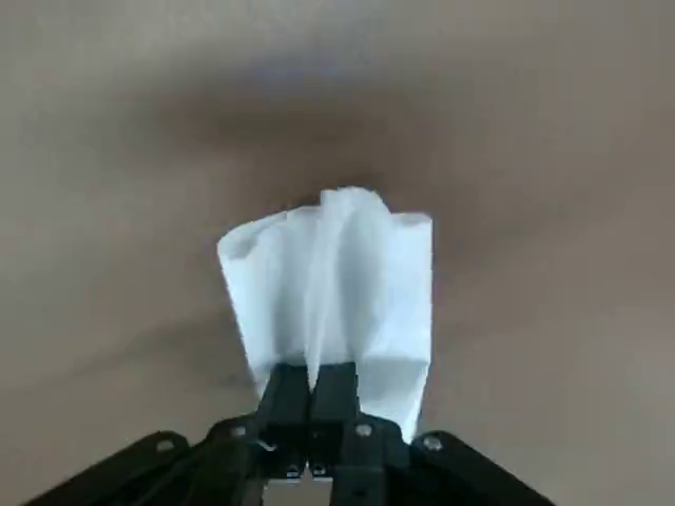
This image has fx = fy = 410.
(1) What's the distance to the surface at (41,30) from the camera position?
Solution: 11 cm
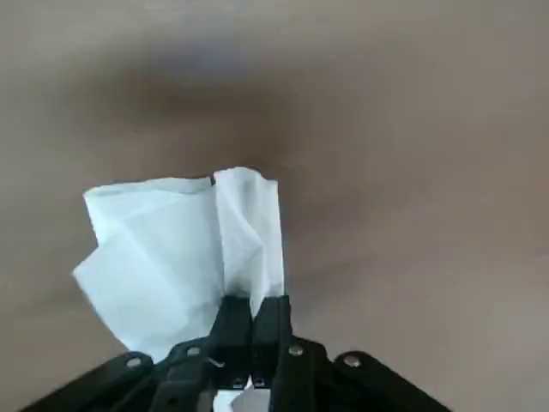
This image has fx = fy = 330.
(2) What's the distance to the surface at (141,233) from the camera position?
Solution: 15 cm
